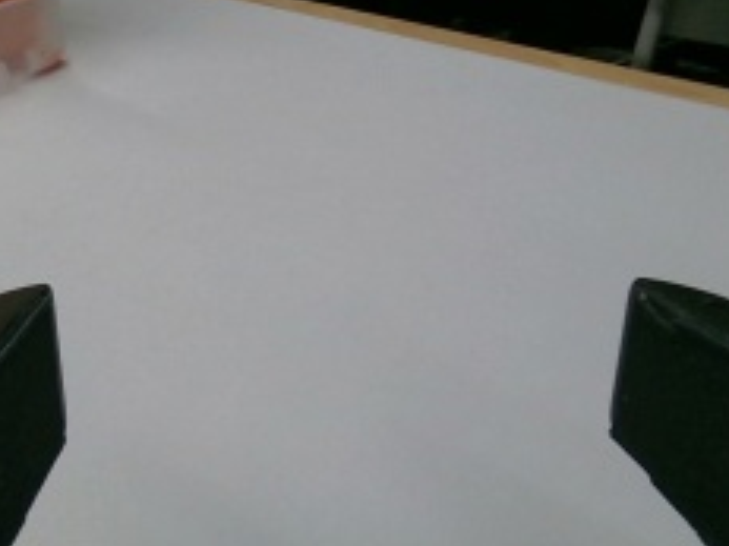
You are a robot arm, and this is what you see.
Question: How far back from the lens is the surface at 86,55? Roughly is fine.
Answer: 44 centimetres

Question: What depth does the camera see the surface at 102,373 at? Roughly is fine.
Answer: 23 centimetres

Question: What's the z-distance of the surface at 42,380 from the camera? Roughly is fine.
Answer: 8 centimetres

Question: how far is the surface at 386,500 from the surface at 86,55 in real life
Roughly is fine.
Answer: 38 centimetres

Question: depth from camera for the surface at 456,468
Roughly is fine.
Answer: 20 centimetres

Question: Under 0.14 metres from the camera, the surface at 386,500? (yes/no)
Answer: no

